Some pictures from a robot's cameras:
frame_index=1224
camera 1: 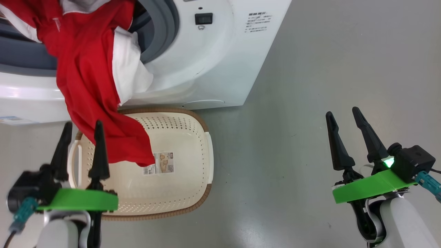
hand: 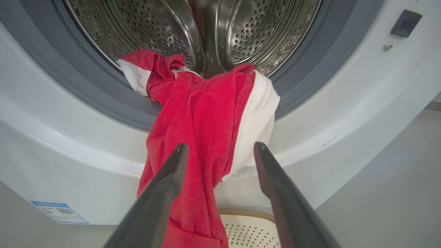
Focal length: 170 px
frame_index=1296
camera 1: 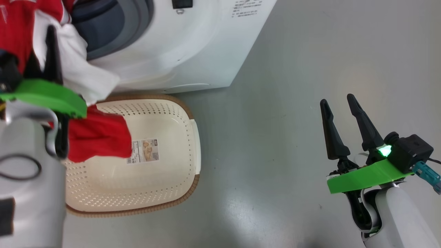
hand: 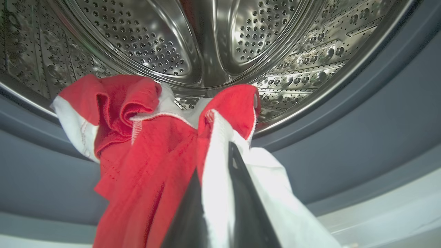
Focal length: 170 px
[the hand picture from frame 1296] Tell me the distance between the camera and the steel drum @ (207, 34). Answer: The distance from the camera to the steel drum @ (207, 34) is 34.3 centimetres.
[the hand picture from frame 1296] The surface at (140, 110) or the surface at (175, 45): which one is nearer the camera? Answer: Comparing how far the surface at (140, 110) and the surface at (175, 45) are from the camera, the nearer is the surface at (140, 110).
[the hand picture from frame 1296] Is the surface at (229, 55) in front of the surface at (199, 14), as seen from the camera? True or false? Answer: false
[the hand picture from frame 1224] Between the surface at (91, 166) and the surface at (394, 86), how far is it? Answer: Straight-line distance, the surface at (394, 86) to the surface at (91, 166): 40.9 centimetres.
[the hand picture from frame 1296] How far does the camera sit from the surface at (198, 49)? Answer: The camera's distance to the surface at (198, 49) comes out to 36.9 centimetres.
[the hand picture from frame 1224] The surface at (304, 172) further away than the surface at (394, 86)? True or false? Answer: true
